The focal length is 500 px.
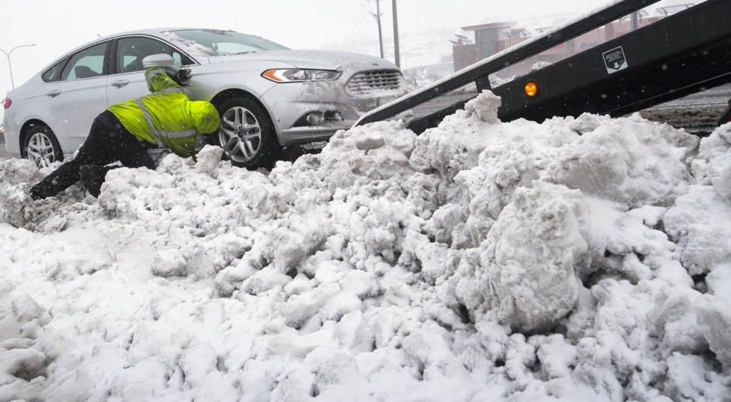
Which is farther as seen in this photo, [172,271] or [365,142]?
[365,142]

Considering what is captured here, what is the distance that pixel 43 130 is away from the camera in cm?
650

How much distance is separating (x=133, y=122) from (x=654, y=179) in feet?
14.2

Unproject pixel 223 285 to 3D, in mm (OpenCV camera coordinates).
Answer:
(-775, 457, 2677)

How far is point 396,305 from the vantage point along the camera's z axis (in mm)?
2313

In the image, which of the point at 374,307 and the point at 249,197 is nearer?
the point at 374,307

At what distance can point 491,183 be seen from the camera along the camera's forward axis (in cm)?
242

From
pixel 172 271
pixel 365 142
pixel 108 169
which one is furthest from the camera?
pixel 108 169

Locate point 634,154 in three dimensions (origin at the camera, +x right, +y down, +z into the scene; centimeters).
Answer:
(121, -21, 237)

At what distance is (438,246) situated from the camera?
2.56 m

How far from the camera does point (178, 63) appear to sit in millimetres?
5527

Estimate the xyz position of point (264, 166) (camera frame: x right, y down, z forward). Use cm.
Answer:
(-103, -35, 504)

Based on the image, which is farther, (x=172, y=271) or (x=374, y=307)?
(x=172, y=271)

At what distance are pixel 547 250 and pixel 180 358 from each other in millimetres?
1529

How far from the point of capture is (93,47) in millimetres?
6266

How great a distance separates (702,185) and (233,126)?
4.11 m

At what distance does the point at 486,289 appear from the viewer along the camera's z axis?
2054 mm

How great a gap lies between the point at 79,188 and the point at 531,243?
4.60m

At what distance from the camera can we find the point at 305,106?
4959 mm

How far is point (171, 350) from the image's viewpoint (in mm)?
2103

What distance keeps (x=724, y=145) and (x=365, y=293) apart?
68.8 inches

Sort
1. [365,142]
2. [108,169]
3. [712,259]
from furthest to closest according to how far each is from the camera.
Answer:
[108,169]
[365,142]
[712,259]

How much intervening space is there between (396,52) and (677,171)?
30.8 metres
